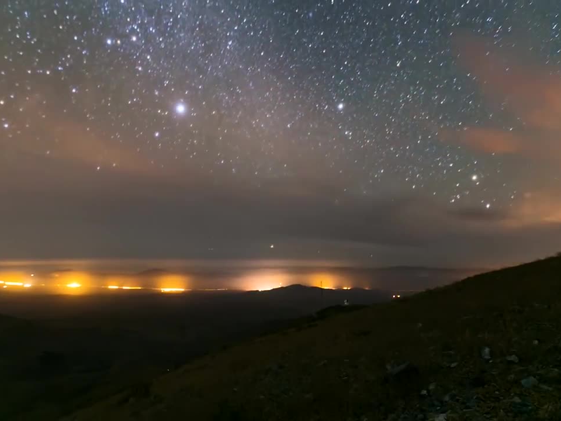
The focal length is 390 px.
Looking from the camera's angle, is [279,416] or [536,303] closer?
[279,416]

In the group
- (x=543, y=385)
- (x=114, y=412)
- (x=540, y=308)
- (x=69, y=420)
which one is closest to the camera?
(x=543, y=385)

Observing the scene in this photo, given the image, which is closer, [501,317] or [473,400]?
[473,400]

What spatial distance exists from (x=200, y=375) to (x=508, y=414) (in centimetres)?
1860

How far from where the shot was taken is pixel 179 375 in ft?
86.2

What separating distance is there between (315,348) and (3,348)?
85.8m

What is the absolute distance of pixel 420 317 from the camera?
1872cm

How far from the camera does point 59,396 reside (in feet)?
150

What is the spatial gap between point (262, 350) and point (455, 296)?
11.7 m

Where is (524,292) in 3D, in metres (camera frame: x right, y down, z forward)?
(10.84, 3.63, 17.52)

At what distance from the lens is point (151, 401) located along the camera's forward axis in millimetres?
19824

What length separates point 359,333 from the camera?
19.2 metres

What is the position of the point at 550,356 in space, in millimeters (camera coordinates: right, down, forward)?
(6588, 3582, 9630)

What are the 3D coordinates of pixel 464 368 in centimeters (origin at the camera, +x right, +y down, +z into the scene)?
(480, 412, 1025)

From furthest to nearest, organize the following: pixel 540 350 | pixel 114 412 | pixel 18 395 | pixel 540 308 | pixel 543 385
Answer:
pixel 18 395, pixel 114 412, pixel 540 308, pixel 540 350, pixel 543 385

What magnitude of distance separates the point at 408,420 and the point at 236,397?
24.6 ft

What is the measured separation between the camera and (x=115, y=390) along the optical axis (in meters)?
37.7

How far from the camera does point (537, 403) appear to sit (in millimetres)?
7630

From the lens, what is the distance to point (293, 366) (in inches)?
636

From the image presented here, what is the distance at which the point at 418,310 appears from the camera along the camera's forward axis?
20.9 metres

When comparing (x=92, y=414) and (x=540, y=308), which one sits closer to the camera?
(x=540, y=308)

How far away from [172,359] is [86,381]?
15.5m

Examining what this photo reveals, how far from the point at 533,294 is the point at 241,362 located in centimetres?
1477
